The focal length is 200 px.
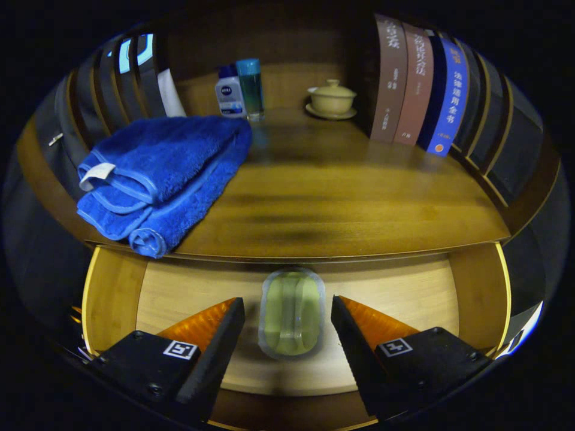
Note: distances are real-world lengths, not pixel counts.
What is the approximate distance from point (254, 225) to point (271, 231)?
15 mm

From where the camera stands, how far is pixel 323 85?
0.967ft

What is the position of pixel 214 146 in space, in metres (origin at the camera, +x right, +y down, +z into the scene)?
(-0.067, -0.073, 0.162)

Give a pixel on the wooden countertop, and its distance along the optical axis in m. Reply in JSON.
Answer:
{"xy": [344, 203], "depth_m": 0.161}

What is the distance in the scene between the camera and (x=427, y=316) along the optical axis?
0.177 metres

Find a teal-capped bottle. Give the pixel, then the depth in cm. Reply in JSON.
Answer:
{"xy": [250, 87], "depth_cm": 24.0}

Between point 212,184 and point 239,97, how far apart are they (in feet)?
0.752

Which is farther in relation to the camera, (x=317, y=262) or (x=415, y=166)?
(x=415, y=166)

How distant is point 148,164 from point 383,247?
199 mm

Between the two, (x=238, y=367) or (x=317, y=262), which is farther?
(x=238, y=367)

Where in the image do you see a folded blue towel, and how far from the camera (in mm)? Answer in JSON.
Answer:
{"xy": [164, 179], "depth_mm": 124}

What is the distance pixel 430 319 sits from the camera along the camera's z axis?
0.173 metres

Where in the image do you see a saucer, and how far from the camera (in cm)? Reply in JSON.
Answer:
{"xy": [331, 116], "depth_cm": 27.1}

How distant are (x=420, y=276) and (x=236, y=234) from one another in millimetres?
251

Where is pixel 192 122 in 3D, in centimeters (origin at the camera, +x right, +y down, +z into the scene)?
(-10.2, -11.7, 17.1)

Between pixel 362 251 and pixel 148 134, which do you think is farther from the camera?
pixel 148 134

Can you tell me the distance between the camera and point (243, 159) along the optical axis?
0.211 meters

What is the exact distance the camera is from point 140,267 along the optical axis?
8.93 inches

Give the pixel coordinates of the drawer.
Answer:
(110, 293)

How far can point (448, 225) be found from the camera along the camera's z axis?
0.450 ft

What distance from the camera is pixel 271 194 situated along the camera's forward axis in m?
0.173

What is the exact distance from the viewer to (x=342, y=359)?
0.510ft
